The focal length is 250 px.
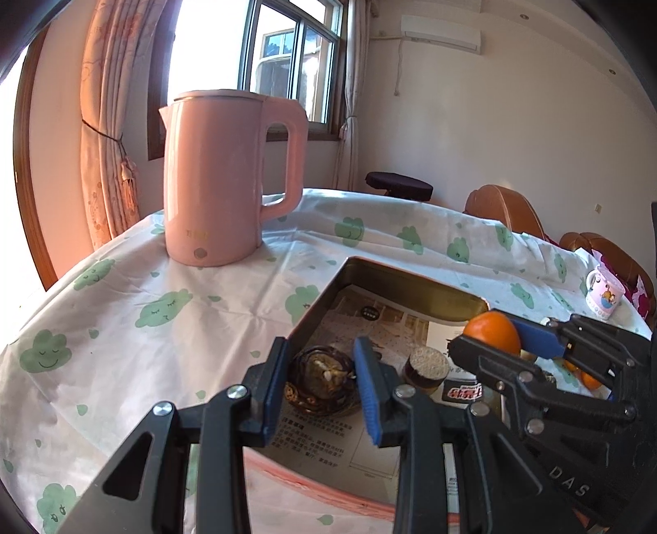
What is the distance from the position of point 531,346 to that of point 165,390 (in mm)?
243

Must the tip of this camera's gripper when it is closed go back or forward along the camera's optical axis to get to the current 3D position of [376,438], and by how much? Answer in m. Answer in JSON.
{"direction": "back", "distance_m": 0.064}

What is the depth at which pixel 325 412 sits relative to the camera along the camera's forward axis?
0.385ft

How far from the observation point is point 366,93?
6.413 ft

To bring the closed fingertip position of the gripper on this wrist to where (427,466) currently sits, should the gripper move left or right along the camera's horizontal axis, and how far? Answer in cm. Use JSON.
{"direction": "right", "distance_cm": 2.7}

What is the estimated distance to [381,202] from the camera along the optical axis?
392mm

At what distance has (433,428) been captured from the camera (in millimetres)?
58

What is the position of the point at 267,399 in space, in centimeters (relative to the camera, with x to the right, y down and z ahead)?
(-1.8, 3.9, 7.5)

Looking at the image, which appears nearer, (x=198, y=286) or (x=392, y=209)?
(x=198, y=286)

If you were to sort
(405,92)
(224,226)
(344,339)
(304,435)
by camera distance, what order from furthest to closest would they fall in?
1. (405,92)
2. (224,226)
3. (344,339)
4. (304,435)

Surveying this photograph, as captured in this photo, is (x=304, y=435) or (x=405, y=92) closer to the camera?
(x=304, y=435)

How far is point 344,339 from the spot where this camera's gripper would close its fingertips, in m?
0.084

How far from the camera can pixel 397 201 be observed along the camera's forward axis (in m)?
0.396

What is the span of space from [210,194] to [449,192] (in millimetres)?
2453

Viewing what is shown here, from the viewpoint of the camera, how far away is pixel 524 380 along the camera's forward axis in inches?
2.76

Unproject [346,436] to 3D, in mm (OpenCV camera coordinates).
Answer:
(16, 100, 140)

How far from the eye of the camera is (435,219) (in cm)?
38.4

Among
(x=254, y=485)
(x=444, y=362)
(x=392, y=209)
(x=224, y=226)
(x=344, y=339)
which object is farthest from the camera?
(x=392, y=209)

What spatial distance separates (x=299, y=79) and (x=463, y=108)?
1.539m

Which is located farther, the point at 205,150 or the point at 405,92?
the point at 405,92

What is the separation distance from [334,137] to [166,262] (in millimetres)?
2134

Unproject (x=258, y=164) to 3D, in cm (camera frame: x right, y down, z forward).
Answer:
(-7.8, -14.3, 27.9)

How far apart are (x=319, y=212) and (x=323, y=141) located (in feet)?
5.958

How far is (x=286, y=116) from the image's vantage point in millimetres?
255

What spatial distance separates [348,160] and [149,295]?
2.221m

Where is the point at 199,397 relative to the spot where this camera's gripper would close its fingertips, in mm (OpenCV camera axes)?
(-86, 47, 18)

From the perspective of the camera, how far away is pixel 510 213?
1.058m
